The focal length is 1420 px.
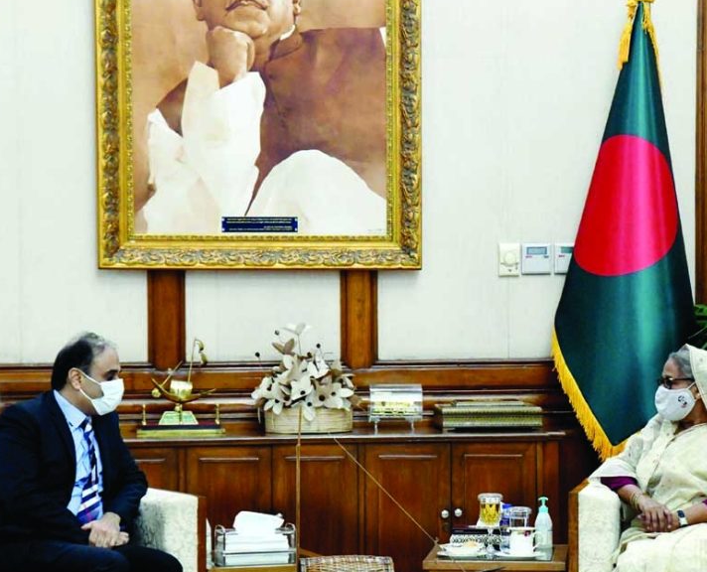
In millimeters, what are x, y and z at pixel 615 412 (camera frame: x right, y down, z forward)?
(1018, 493, 5502)

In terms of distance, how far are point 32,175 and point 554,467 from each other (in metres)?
2.38

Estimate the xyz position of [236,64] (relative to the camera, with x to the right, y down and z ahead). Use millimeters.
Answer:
(-471, -897, 5745)

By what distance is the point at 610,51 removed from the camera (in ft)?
19.2

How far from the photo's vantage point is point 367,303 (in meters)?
5.82

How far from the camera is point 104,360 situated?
4556 millimetres

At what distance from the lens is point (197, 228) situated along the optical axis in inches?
226

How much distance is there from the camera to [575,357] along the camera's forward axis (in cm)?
565

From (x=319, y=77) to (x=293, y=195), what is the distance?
19.2 inches

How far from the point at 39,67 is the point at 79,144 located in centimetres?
35

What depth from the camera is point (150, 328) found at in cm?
576

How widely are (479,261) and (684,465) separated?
4.87 feet

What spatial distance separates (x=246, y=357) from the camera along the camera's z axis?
5802 mm

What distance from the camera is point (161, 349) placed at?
5.75 m

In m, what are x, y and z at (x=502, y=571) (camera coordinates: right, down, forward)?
(0.49, 0.94, 4.65)

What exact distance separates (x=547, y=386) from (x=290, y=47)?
1.74m

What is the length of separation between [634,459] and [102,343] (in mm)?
1857

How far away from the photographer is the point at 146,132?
5731 mm
